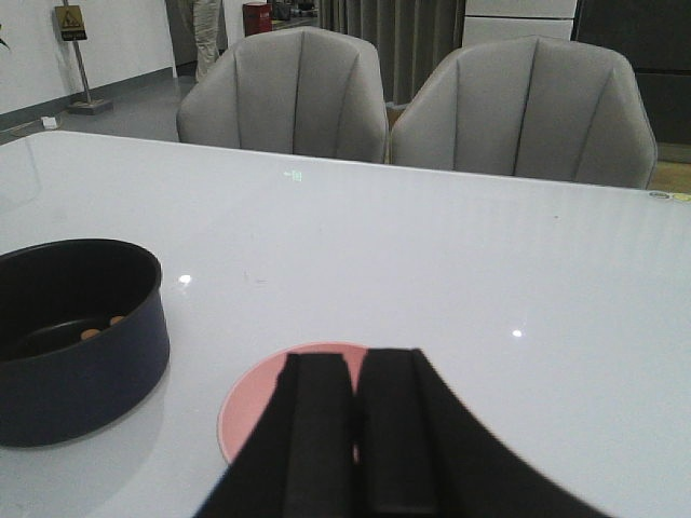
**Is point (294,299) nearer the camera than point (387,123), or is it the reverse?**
Point (294,299)

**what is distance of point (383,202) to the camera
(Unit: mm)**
Roughly 770 millimetres

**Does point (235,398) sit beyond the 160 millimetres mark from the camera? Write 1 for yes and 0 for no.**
1

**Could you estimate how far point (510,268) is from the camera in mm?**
Roughly 603 millimetres

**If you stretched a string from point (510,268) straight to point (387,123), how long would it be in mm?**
Roughly 565 millimetres

